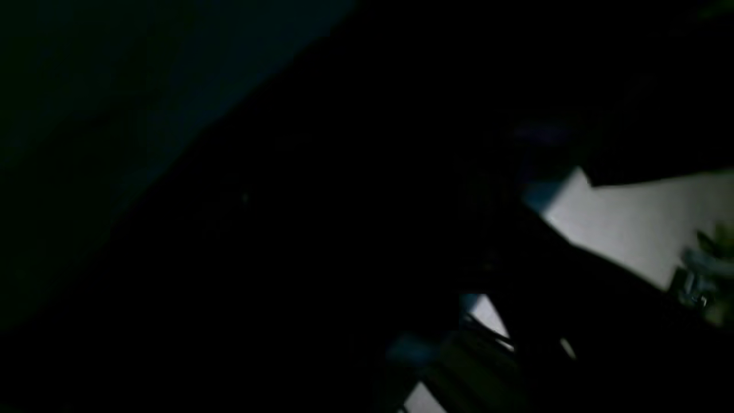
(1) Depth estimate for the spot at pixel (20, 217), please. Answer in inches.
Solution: 5.2
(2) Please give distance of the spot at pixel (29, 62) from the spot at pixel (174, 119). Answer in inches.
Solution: 2.4
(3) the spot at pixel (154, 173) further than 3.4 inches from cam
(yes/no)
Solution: yes
